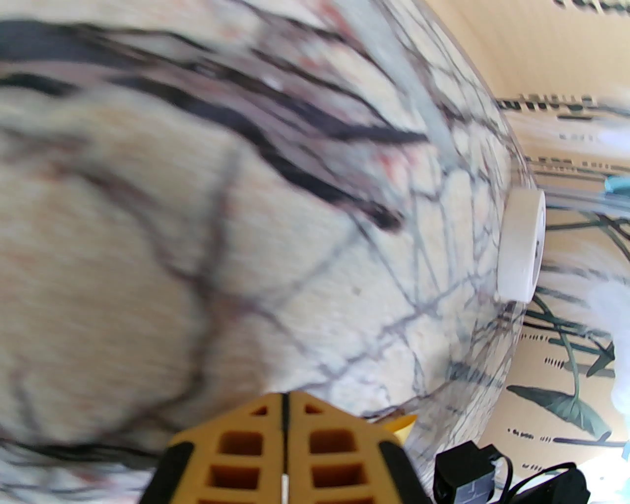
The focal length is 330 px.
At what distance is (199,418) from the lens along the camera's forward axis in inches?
3.24

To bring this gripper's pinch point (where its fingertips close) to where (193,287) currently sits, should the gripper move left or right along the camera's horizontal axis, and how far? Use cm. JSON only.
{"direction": "left", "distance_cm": 1.7}

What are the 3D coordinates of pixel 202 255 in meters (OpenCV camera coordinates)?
(-0.020, 0.003, 0.078)

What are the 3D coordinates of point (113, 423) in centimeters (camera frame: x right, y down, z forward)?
(-4.4, 4.7, 6.6)

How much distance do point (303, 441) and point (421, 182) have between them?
4.66 inches

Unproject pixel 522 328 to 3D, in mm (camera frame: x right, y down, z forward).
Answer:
(526, 191, 559)

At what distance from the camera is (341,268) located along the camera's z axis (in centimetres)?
11.0

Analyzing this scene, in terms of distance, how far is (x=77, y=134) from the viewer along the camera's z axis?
0.054 meters

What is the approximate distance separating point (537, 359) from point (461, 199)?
63.6cm

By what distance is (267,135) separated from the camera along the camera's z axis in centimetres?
8.4

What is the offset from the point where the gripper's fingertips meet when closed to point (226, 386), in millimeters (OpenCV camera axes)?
(-12, -4, -5)

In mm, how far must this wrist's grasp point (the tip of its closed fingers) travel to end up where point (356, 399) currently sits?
60

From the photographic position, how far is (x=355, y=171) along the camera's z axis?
0.108 m

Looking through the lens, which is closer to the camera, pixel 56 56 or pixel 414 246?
pixel 56 56

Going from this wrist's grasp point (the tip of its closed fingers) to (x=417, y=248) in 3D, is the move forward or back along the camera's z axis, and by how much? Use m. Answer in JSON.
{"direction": "forward", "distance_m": 0.052}

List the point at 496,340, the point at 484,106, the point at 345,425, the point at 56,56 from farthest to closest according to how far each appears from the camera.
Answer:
1. the point at 496,340
2. the point at 484,106
3. the point at 345,425
4. the point at 56,56

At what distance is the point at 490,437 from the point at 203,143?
86.7cm

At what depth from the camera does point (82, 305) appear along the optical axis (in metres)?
0.060

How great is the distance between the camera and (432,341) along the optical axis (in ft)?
0.572

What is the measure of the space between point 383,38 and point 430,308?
13.6 cm

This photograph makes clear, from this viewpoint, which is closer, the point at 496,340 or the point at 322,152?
the point at 322,152

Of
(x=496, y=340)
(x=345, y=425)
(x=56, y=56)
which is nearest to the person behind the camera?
(x=56, y=56)

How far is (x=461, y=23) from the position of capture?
169 millimetres

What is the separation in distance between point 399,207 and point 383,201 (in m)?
0.013

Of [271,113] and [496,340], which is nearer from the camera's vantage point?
[271,113]

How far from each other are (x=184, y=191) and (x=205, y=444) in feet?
0.189

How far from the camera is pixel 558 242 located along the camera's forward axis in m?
0.509
